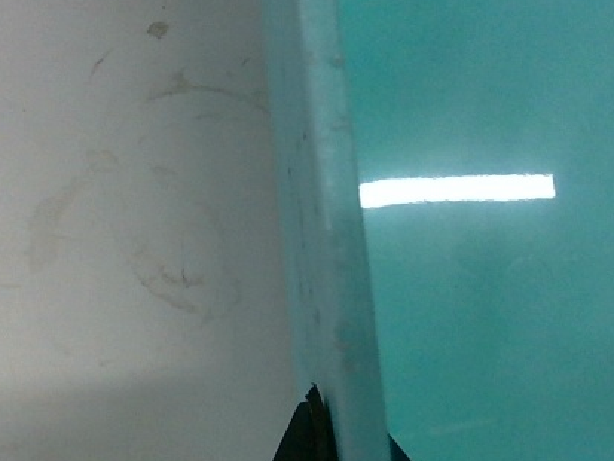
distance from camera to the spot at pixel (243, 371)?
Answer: About 14.8 cm
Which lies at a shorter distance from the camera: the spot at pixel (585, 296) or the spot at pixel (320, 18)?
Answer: The spot at pixel (320, 18)
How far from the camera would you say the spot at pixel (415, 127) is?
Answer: About 15.7 cm
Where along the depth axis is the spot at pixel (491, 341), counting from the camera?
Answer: About 14.8 cm
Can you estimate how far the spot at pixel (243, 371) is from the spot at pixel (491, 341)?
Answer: About 6.2 cm
